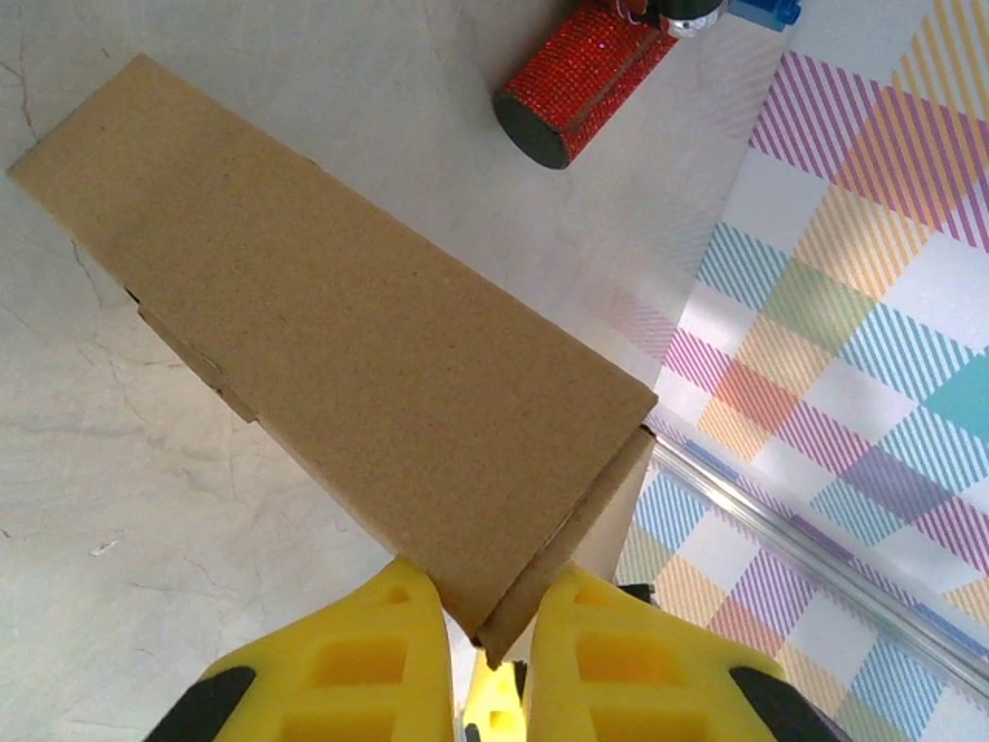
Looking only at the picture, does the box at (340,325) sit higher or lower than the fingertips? higher
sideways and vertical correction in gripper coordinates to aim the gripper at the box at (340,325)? left 1.0 inches, up 1.4 inches
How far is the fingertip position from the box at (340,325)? about 2.0 inches
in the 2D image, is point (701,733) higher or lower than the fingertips lower
